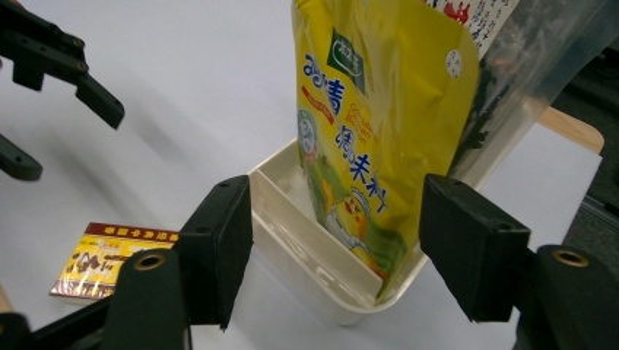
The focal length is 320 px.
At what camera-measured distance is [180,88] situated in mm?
394

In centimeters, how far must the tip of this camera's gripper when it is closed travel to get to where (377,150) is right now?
4.6

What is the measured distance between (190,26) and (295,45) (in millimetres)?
353

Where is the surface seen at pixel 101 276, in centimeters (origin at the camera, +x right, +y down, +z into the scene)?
(-15.3, 7.5, 23.3)

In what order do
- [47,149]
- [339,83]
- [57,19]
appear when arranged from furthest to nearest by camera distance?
[57,19] > [47,149] > [339,83]

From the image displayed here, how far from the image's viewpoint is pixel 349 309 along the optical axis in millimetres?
164

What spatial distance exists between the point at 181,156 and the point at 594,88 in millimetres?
1960

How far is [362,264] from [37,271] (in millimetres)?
261

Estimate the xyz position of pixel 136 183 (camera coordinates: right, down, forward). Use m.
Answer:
(-0.169, 0.008, 0.310)

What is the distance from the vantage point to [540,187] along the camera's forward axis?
333 millimetres

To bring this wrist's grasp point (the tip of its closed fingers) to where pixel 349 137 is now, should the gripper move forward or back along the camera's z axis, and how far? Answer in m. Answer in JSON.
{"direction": "forward", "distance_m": 0.063}

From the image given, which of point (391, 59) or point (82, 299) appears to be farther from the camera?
point (82, 299)

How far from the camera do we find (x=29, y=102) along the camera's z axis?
1.200ft

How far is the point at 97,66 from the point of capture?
410mm

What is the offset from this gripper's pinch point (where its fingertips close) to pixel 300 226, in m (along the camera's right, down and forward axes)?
(-0.016, 0.035, 0.139)

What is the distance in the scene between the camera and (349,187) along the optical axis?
0.599 feet

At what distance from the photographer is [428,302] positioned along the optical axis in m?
0.26

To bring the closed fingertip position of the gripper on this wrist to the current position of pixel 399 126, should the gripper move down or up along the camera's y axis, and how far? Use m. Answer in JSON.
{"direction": "up", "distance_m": 0.025}

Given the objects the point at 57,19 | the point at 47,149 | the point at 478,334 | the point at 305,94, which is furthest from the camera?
the point at 57,19

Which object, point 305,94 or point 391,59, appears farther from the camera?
point 305,94

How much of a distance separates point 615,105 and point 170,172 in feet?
6.36

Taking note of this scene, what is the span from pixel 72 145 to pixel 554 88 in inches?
16.13

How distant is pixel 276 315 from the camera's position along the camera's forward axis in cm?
24.5

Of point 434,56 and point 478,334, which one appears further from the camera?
point 478,334

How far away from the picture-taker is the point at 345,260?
223 millimetres

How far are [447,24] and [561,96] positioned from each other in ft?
5.94

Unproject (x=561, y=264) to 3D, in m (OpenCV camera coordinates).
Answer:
(0.050, 0.018, 0.063)
